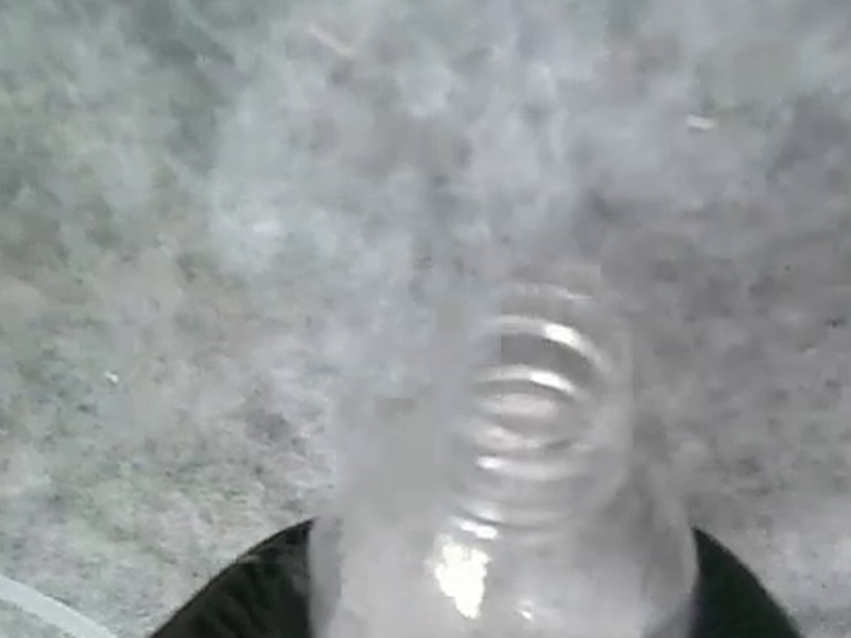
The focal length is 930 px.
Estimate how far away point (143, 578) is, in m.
0.157
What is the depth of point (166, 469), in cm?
13.4
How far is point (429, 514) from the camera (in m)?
0.112
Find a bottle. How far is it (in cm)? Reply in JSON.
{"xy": [502, 552], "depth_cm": 11.1}
